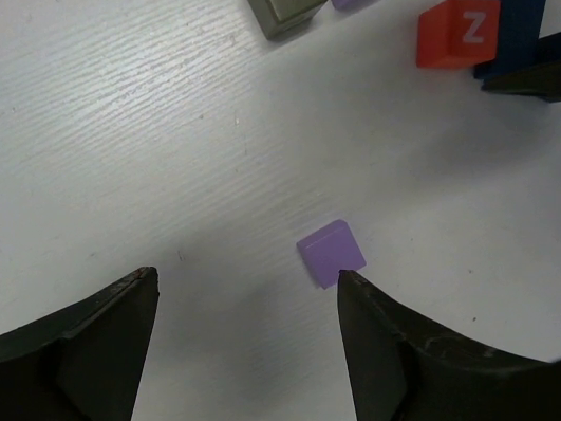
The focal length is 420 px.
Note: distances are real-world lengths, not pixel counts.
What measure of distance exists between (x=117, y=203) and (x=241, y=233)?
0.232 feet

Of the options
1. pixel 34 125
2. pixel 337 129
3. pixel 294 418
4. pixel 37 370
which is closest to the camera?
pixel 37 370

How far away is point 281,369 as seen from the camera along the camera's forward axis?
0.848 feet

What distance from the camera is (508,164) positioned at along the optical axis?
27.3cm

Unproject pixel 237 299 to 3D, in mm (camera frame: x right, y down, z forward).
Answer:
(-26, 54, 246)

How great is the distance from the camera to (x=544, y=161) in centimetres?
27.8

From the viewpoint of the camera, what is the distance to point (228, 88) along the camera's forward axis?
229 mm

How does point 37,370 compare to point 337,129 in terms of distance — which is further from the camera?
point 337,129

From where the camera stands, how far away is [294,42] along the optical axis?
0.233 meters

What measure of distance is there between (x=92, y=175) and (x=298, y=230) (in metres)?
0.119

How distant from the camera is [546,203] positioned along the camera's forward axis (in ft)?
0.929

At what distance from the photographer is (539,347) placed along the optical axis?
30.0 centimetres

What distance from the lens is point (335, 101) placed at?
0.795 feet

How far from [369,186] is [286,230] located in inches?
2.22

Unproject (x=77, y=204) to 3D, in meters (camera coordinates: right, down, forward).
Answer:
(-0.110, -0.003, 0.219)

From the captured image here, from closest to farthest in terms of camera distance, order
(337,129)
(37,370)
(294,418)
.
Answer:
1. (37,370)
2. (337,129)
3. (294,418)

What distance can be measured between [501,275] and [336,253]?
125mm

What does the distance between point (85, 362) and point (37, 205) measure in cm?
15.9

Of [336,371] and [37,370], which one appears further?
[336,371]

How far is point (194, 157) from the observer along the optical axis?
0.752ft

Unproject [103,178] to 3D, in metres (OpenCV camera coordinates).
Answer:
(-0.096, -0.017, 0.220)

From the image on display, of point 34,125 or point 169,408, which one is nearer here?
point 34,125

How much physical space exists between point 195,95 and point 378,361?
176mm
